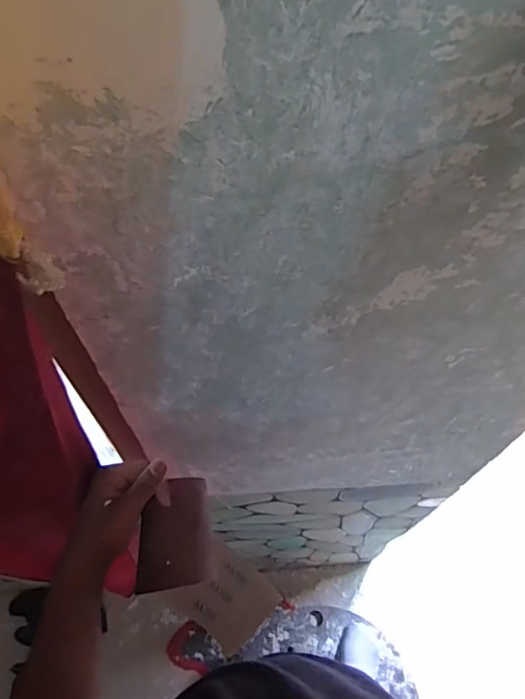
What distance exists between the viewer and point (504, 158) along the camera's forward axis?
0.33 meters

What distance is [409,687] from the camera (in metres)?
1.33

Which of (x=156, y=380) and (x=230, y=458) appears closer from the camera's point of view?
(x=156, y=380)

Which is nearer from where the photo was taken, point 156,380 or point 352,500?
point 156,380

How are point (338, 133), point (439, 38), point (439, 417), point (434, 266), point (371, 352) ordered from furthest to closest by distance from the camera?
point (439, 417) → point (371, 352) → point (434, 266) → point (338, 133) → point (439, 38)

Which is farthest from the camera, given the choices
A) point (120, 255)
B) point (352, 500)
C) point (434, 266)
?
point (352, 500)

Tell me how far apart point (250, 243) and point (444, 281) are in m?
0.18

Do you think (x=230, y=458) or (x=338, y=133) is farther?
(x=230, y=458)

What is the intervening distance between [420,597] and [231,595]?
3.956 ft

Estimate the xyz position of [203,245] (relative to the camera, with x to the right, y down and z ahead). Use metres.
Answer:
(-0.044, -0.079, 0.377)

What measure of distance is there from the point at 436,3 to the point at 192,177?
6.45 inches

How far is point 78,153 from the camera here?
30.8 centimetres

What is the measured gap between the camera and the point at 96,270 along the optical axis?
39.3 cm

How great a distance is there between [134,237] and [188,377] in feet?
0.69

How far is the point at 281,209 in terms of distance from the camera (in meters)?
0.35

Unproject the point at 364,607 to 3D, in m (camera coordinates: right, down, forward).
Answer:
(0.357, 0.906, 1.744)

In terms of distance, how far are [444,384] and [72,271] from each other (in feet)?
1.49

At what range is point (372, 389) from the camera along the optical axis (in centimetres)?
61.6

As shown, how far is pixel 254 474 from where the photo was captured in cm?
85.2

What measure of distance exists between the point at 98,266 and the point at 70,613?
0.31 m

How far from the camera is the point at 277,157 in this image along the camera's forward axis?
12.41 inches

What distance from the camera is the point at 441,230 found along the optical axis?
15.16 inches

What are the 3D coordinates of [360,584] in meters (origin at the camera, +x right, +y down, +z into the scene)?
(0.348, 0.836, 1.769)
